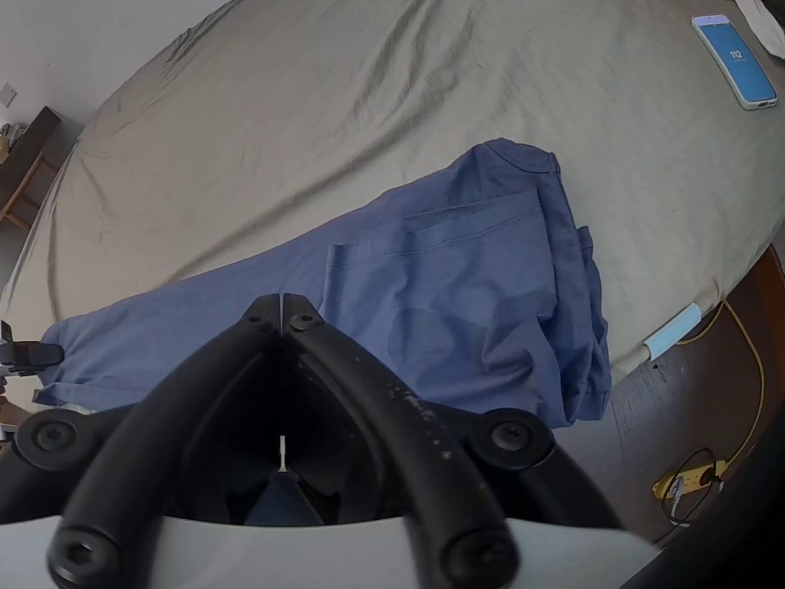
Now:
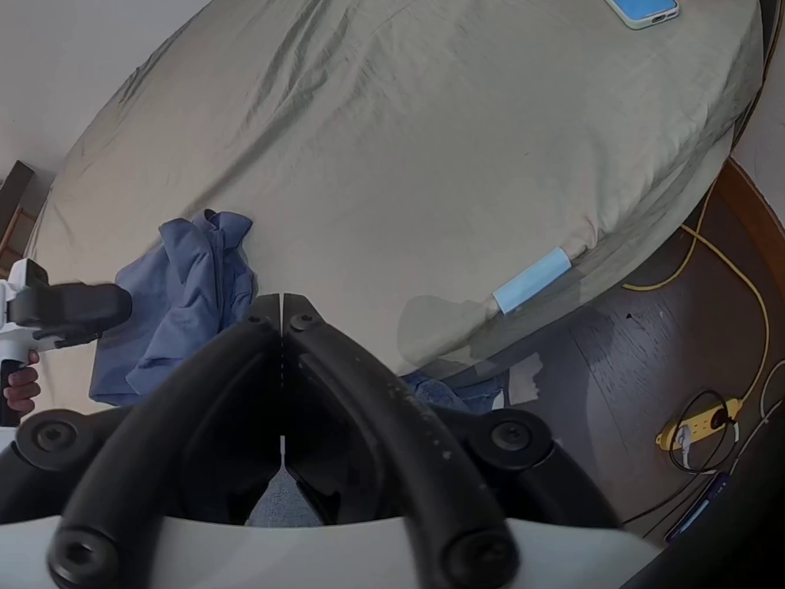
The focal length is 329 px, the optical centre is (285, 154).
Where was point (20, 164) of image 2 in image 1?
[47, 110]
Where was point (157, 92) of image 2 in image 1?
[218, 57]
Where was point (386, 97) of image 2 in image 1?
[537, 120]
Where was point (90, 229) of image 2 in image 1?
[129, 197]
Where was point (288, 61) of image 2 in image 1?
[403, 52]
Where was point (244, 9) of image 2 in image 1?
out of view
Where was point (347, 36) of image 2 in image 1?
[477, 40]
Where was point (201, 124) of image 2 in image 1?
[287, 103]
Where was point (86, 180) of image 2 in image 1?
[124, 139]
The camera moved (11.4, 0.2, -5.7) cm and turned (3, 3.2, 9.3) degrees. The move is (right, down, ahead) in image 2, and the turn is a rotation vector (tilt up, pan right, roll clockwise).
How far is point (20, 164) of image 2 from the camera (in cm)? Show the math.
In image 1: (47, 110)
Lens distortion: too large to triangulate
Estimated depth ≈ 160.8 cm
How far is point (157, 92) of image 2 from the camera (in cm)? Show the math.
In image 1: (218, 57)
Lens distortion: too large to triangulate
Estimated depth ≈ 95.9 cm
